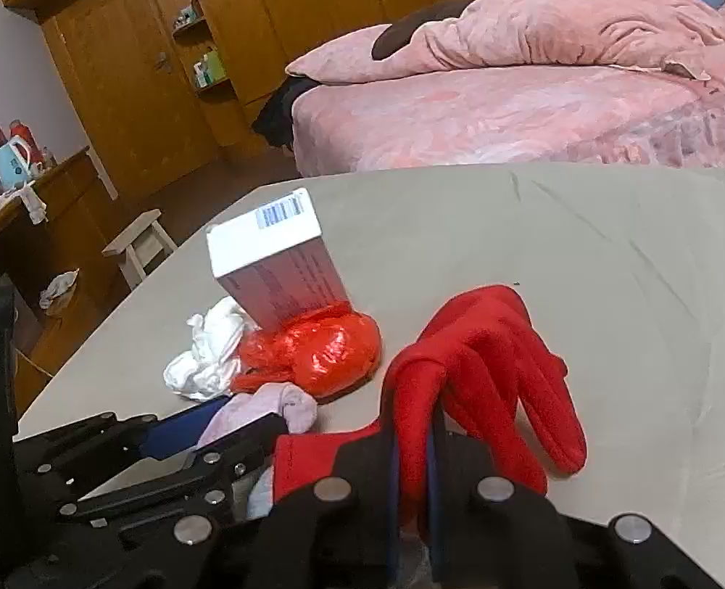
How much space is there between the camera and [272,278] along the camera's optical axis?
0.219 m

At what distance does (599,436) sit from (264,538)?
0.158 meters

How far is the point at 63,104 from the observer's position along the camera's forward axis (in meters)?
2.750

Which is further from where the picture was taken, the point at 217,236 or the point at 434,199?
the point at 434,199

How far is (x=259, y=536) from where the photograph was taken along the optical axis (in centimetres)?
6.5

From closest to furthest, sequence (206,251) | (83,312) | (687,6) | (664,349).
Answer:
1. (664,349)
2. (206,251)
3. (687,6)
4. (83,312)

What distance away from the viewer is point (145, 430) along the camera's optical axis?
0.614 feet

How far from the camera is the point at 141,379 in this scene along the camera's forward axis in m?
0.333

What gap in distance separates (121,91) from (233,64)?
1.091m

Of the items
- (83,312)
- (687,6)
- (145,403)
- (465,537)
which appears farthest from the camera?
(83,312)

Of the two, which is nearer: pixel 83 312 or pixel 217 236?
pixel 217 236

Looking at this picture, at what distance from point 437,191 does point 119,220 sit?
2.226 metres

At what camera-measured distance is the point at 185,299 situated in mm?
411

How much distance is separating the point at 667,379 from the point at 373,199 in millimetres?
321

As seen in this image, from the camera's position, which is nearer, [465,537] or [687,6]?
[465,537]

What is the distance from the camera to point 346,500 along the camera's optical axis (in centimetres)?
7.4

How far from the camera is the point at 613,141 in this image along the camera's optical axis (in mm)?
588

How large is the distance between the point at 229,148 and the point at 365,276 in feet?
10.346

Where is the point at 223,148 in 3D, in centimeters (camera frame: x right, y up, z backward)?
(-107.0, 109.6, -313.5)

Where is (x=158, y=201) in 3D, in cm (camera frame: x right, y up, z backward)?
(-157.9, 70.4, -311.0)

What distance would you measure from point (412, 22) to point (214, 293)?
3.863 feet

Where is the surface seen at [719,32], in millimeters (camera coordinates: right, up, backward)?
(915, 707, -728)

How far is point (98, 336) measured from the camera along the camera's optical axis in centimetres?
43.0
